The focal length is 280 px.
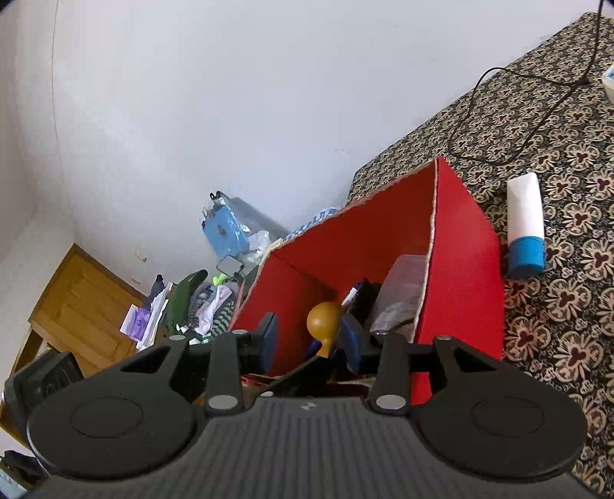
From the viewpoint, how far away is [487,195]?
0.289 m

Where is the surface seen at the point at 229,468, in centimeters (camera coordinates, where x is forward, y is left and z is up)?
(3.7, 1.4, -3.8)

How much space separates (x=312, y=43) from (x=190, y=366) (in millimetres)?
631

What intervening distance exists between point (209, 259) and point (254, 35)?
104.2 cm

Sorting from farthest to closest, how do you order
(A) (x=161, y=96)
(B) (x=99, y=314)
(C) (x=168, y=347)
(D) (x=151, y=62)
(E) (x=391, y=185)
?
(B) (x=99, y=314)
(A) (x=161, y=96)
(D) (x=151, y=62)
(E) (x=391, y=185)
(C) (x=168, y=347)

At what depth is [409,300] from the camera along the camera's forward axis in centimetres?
27.0

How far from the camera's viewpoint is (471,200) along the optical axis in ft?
0.681

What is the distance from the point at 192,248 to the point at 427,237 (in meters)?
1.241

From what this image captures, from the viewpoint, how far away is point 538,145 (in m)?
0.252

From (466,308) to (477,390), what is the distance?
0.116 meters

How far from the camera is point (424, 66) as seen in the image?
0.460 meters

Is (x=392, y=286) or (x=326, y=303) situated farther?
(x=326, y=303)

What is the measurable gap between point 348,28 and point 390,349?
1.976 feet

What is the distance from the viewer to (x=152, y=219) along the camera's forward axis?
4.031 feet

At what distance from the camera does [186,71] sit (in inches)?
23.96

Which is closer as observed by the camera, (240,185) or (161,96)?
(161,96)

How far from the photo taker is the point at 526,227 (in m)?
0.207

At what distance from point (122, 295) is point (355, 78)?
2.541m

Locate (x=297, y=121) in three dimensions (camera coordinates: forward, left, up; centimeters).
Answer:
(66.2, 2.9, 31.6)

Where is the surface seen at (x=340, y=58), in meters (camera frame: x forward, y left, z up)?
(0.506, -0.067, 0.402)

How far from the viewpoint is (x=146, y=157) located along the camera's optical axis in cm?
91.3

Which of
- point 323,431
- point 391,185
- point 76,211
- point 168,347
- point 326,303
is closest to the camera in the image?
point 323,431

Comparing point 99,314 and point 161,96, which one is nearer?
point 161,96
